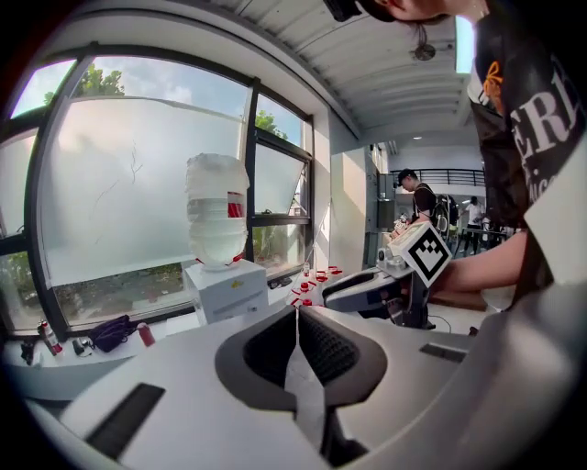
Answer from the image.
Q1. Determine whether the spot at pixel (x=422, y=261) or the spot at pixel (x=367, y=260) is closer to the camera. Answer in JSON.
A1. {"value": "spot at pixel (x=422, y=261)"}

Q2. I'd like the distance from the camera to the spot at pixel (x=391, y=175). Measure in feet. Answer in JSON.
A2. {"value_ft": 6.0}

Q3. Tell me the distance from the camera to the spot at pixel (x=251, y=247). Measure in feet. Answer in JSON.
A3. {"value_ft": 3.9}

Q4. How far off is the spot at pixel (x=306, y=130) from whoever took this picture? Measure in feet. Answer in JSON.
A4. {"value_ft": 5.6}

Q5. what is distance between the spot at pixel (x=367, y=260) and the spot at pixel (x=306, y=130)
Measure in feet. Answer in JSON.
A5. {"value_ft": 6.4}

